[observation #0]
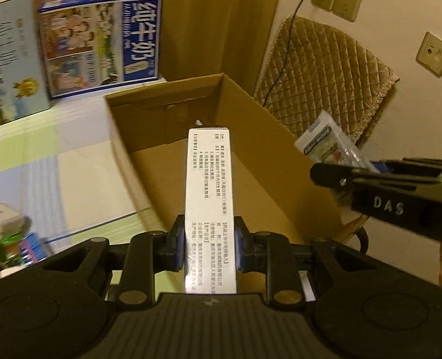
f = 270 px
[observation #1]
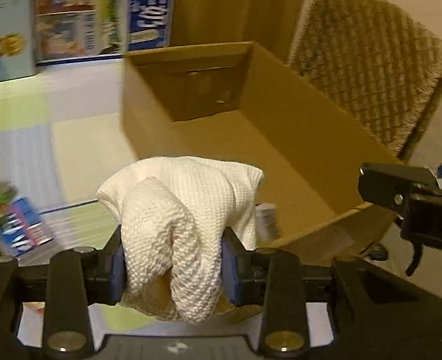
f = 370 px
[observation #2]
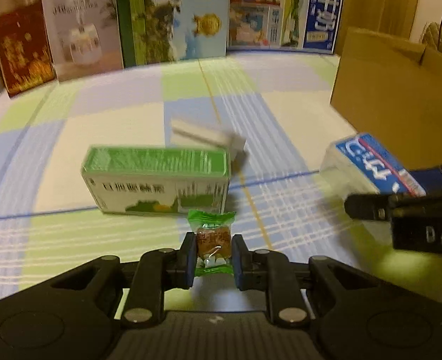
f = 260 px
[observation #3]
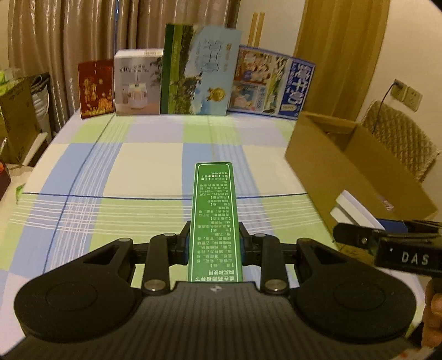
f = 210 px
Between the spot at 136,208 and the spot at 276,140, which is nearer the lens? The nearer one is the spot at 136,208.
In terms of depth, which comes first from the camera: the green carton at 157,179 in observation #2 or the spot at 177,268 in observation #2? Going with the spot at 177,268 in observation #2.
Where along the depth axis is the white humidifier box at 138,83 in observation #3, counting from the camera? It's about 49.2 centimeters away.
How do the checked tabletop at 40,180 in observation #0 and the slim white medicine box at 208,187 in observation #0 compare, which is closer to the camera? The slim white medicine box is closer to the camera.
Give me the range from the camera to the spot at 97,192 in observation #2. The spot at 97,192 in observation #2 sits about 20.0 centimeters away.
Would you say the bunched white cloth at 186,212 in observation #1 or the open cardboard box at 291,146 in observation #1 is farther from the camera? The open cardboard box sits farther back.
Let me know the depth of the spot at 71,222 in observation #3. Maybe 27.0 centimeters.
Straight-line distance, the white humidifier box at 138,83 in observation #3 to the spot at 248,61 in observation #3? It's about 32.7 centimeters.
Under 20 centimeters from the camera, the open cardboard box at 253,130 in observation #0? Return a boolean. False
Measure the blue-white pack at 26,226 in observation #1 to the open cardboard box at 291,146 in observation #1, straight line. Around 37.3 centimeters, point to point.
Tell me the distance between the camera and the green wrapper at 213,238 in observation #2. It's about 14.7 centimeters away.
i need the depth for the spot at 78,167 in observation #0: The camera is 41.5 centimeters from the spot at 78,167 in observation #0.
